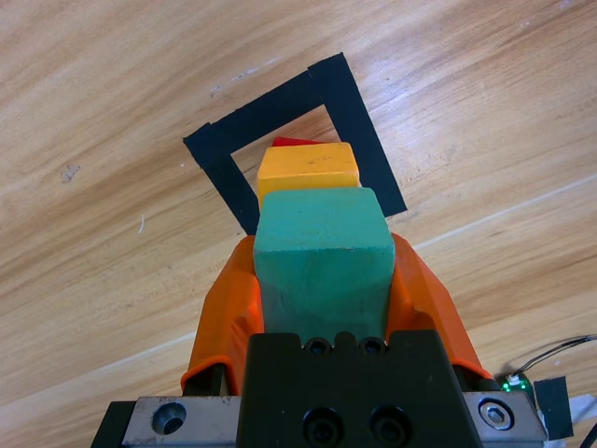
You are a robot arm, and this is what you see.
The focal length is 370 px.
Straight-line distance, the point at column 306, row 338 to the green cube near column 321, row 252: 3.5 cm.
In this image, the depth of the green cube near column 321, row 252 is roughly 10.7 cm.
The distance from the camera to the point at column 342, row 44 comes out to 18.9 cm.
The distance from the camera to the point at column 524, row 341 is 28.4 cm.
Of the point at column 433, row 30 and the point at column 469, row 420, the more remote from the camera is the point at column 433, row 30.
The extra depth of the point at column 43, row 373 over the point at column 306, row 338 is 19.5 cm.
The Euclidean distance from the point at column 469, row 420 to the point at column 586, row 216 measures 23.2 cm.
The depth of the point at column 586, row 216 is 23.1 cm.
